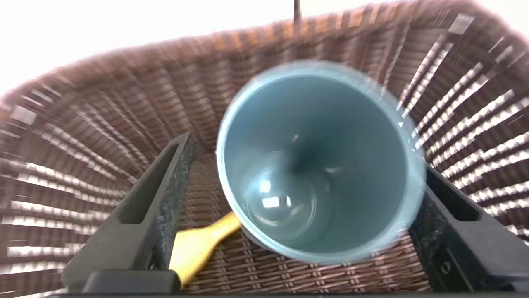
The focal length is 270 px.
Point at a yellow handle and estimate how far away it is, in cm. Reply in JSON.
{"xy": [194, 248], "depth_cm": 18.2}
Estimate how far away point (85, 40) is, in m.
0.154
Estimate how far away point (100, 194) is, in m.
0.194
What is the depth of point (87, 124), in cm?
18.0
